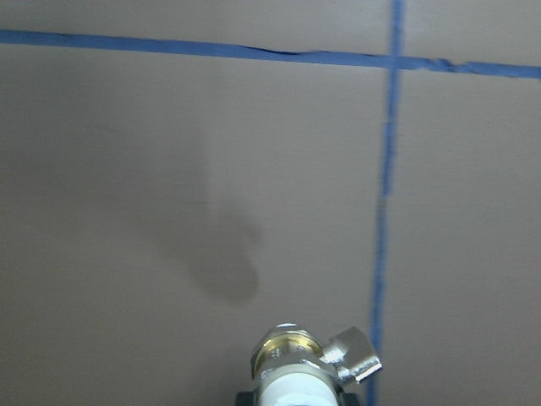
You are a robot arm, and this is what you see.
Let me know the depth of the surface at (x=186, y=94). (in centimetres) about 30.3 cm
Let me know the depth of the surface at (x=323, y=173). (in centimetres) about 31.2 cm
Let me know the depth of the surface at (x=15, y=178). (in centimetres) about 29.2 cm
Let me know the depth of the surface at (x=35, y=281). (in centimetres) about 29.3 cm
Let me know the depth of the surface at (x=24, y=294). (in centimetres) about 29.2 cm
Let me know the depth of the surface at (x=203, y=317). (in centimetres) about 30.3 cm
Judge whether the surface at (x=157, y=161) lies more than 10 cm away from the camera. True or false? true
